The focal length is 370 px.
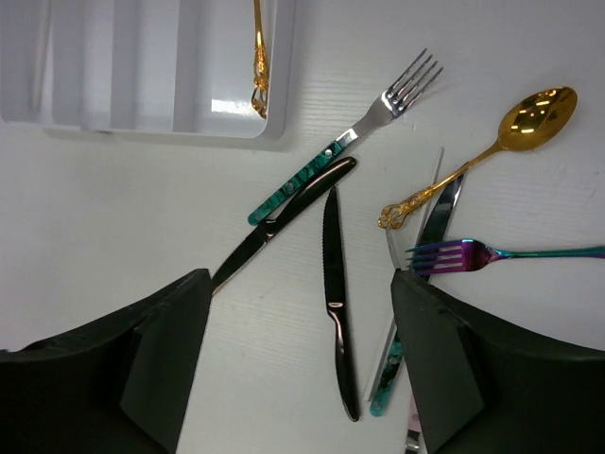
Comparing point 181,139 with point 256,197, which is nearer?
point 256,197

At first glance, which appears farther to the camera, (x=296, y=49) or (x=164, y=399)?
(x=296, y=49)

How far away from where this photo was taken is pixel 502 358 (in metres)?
0.065

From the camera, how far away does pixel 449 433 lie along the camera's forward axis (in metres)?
0.089

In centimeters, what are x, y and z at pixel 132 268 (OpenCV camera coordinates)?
(-19.4, 5.0, 43.2)

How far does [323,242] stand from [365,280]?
50 mm

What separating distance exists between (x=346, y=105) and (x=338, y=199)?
0.082 m

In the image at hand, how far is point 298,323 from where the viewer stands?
14.22 inches

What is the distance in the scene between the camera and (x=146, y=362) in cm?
8.9

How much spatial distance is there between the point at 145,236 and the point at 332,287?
0.224 m

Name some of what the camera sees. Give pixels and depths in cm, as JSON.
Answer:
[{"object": "table", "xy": [114, 209], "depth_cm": 43.4}]

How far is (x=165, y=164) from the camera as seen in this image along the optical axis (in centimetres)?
40.2

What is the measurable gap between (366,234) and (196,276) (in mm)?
219

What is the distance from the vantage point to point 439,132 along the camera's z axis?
30.1cm

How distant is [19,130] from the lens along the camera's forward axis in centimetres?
48.3

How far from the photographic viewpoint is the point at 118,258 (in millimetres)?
439

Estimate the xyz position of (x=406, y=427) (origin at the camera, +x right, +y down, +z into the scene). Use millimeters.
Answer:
(96, 181, 332)

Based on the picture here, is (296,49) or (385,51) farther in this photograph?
(296,49)
